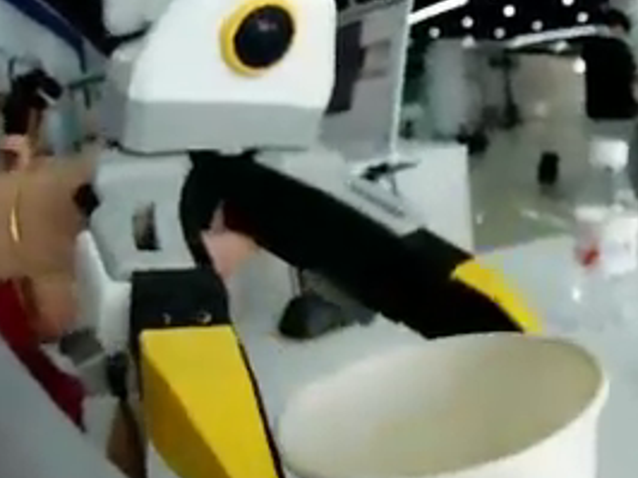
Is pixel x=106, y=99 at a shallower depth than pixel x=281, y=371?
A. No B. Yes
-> B
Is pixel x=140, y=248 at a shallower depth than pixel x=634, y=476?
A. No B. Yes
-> B
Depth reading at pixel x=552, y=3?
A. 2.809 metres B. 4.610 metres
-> B
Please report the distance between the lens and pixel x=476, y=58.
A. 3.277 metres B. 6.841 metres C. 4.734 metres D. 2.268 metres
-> C
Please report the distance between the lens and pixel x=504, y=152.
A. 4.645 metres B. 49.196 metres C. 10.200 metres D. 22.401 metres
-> A
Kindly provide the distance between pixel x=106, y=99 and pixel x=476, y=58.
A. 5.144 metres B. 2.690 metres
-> A
